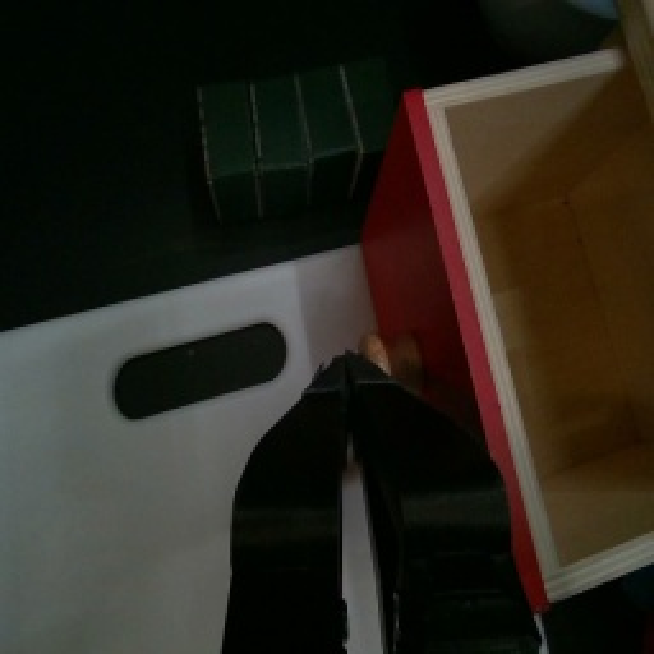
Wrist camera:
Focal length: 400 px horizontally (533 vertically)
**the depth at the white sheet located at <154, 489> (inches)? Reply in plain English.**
In camera coordinates, the white sheet located at <154, 489> has a depth of 7.3 in.

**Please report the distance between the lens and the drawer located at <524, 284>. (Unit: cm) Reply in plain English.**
Measured from the camera, the drawer located at <524, 284> is 21.0 cm away.

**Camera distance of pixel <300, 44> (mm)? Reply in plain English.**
In this image, the depth of pixel <300, 44> is roughly 240 mm.

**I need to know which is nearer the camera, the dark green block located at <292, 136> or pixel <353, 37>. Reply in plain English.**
Of the two, the dark green block located at <292, 136> and pixel <353, 37>, the one nearest the camera is the dark green block located at <292, 136>.

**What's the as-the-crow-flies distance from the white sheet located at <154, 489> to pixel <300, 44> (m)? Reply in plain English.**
Measured in 3D, the distance from the white sheet located at <154, 489> to pixel <300, 44> is 0.202 m.

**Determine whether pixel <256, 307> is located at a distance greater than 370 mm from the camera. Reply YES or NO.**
NO

